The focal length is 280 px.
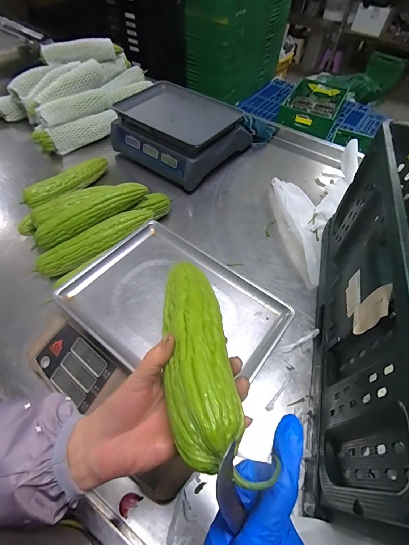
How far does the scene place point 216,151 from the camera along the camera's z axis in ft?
2.594

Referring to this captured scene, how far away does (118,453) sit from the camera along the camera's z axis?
22.0 cm

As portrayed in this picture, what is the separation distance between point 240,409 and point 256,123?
0.927 meters

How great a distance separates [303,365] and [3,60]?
4.386 ft

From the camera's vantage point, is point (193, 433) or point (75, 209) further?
point (75, 209)

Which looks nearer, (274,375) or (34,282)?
(274,375)

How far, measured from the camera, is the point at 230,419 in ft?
0.612

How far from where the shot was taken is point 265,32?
200.4cm

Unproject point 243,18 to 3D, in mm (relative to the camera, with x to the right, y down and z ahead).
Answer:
(235, -1530, 1702)

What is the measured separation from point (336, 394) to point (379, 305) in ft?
0.490

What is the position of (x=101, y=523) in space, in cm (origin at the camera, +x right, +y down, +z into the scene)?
(-13.6, 33.1, 37.3)

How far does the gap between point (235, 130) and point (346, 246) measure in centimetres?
49.0

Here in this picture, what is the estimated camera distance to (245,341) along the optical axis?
0.452 m

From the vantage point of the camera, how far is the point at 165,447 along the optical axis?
222 mm

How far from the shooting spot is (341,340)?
0.446 meters

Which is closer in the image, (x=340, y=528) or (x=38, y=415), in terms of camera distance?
(x=38, y=415)

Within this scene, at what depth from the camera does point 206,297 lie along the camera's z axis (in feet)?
0.945

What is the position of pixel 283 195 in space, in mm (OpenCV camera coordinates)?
(218, -211, 774)

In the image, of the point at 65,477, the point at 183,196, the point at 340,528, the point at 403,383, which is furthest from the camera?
the point at 183,196

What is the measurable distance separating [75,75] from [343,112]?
214.3 centimetres

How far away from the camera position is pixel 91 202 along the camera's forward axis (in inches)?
23.90

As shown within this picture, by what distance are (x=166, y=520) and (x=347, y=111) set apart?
274.4 centimetres

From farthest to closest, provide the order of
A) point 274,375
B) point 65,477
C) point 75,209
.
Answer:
point 75,209 → point 274,375 → point 65,477
